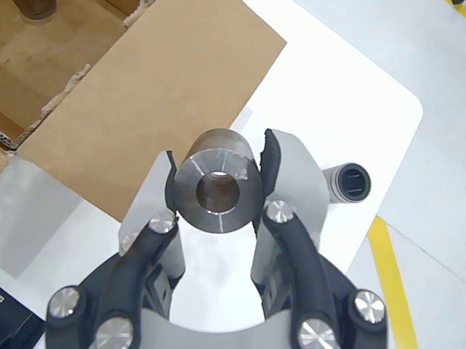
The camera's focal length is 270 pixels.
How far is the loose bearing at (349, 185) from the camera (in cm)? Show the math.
Physical size ≈ 5.1 cm
Edge pixels: (343, 164), (354, 203)
Size in the image = √((354 − 343)² + (203 − 164)²) = 41 px
Depth = focal length × physical size ÷ size in the image = 270 × 5.1 ÷ 41 = 33.6 cm
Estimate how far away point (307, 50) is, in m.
0.448
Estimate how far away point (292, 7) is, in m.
0.460
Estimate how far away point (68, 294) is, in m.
0.072
